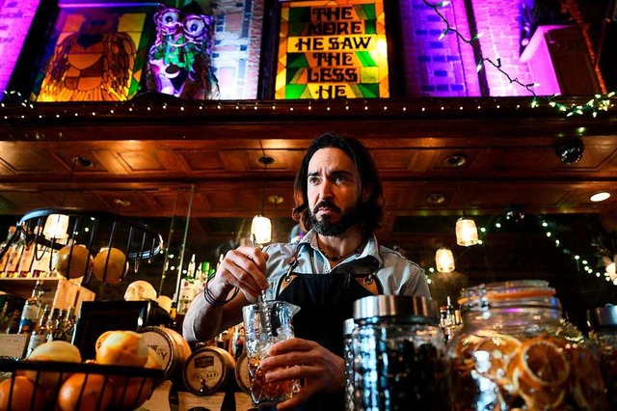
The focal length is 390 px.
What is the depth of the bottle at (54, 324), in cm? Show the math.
Endpoints: (55, 308), (50, 341)
Actual size ≈ 34.7 cm
Apparent size = √((55 − 50)² + (341 − 308)²) = 33 px
Depth = focal length × actual size ÷ apparent size = 390 × 34.7 ÷ 33 = 410.1 cm
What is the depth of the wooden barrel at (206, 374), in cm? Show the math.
Endpoints: (183, 371), (234, 371)
Actual size ≈ 27.7 cm
Apparent size = 234 − 183 = 51 px
Depth = focal length × actual size ÷ apparent size = 390 × 27.7 ÷ 51 = 211.8 cm
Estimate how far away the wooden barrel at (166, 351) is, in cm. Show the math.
Endpoints: (147, 326), (177, 374)
Actual size ≈ 29.3 cm
Apparent size = √((177 − 147)² + (374 − 326)²) = 57 px
Depth = focal length × actual size ÷ apparent size = 390 × 29.3 ÷ 57 = 200.5 cm
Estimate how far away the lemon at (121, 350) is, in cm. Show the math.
Endpoints: (96, 348), (148, 348)
Actual size ≈ 11.0 cm
Apparent size = 148 − 96 = 52 px
Depth = focal length × actual size ÷ apparent size = 390 × 11.0 ÷ 52 = 82.5 cm
